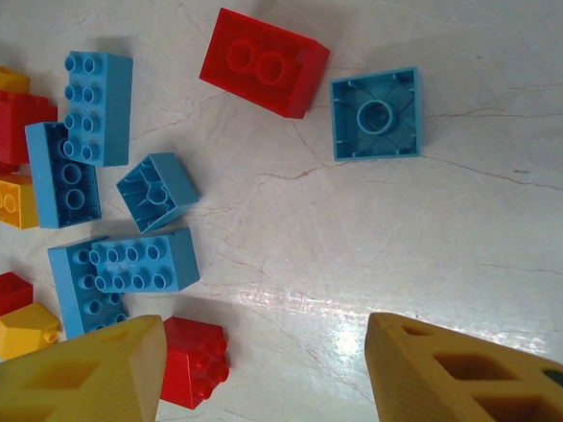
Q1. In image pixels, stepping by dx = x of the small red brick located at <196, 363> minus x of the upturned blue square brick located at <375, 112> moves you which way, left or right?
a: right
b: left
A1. b

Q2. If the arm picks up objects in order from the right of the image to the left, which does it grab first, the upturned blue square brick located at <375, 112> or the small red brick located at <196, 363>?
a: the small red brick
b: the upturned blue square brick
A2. b

